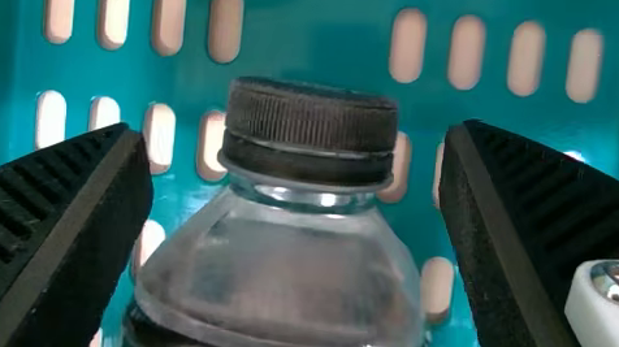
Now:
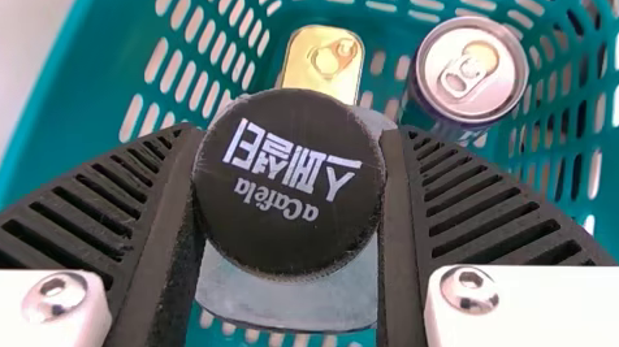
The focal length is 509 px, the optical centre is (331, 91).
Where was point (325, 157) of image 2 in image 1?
moved
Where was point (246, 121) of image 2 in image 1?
moved
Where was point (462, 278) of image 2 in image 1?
on the gripper
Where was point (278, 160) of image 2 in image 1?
moved
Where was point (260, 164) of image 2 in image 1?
moved
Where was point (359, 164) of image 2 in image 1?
moved
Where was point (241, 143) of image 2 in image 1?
moved
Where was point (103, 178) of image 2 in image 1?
on the gripper
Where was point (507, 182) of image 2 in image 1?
on the gripper
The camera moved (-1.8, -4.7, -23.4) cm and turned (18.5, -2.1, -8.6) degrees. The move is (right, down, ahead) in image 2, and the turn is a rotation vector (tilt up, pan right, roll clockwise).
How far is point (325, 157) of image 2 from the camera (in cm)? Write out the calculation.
In image 1: it moved, so can't triangulate
Depth ≈ 10.2 cm
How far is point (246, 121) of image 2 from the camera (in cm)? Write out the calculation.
In image 1: it moved, so can't triangulate
Depth ≈ 10.5 cm
